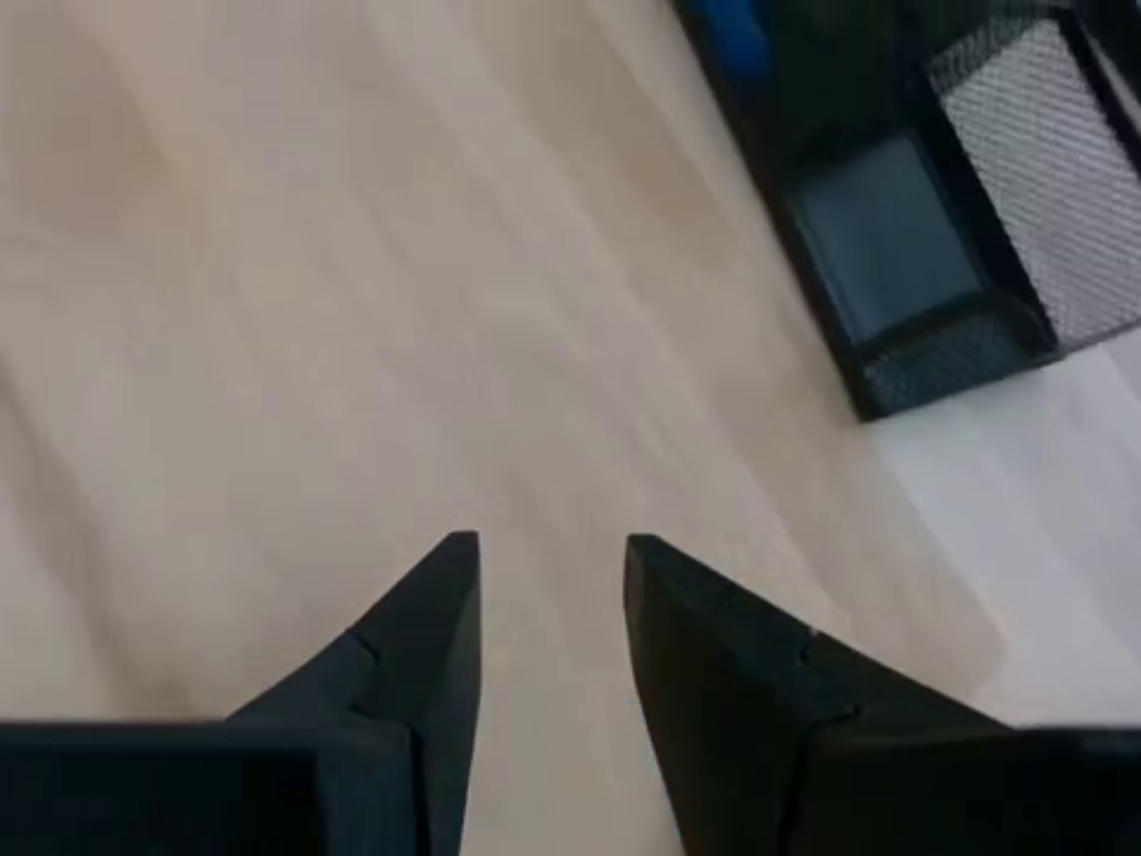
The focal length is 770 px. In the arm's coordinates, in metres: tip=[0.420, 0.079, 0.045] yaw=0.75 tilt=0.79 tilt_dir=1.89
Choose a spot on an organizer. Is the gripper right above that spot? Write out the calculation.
Organizer: at (947, 215)
Where the gripper would land: (427, 601)
Gap right in the image ≈ 0.191 m
Gap up in the image ≈ 0.145 m
Image right, in the arm's axes = (cos(yaw), sin(yaw)) = (cos(0.75), sin(0.75)) = (0.732, 0.682)
Image up, in the arm's axes = (-sin(yaw), cos(yaw)) = (-0.682, 0.732)
Move = gap right × image right + gap up × image up = 0.191 × (0.732, 0.682) + 0.145 × (-0.682, 0.732) = (0.041, 0.236) m
Goal = tip + move = (0.420, 0.079) + (0.041, 0.236) = (0.461, 0.315) m
Distance to move = √(0.041² + 0.236²) = 0.240 m
Lined up (within 0.02 m)? 0.240 ≥ 0.02, so no
